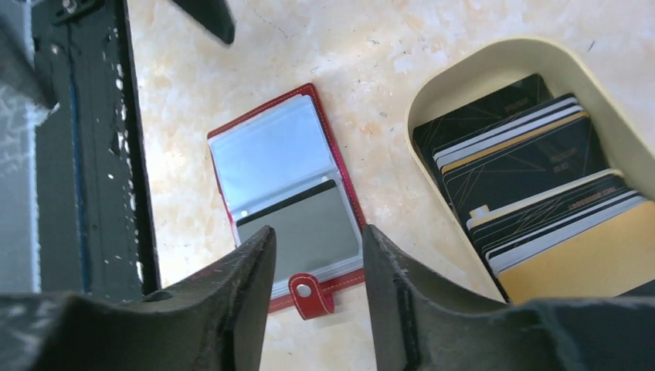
narrower than 100 mm, the pale-blue sleeve at pixel (266, 158)? True or false?
true

Between the grey card at pixel (301, 227) and the pale-blue sleeve at pixel (266, 158), what's the distance (mm)? Roughly is fine.
about 63 mm

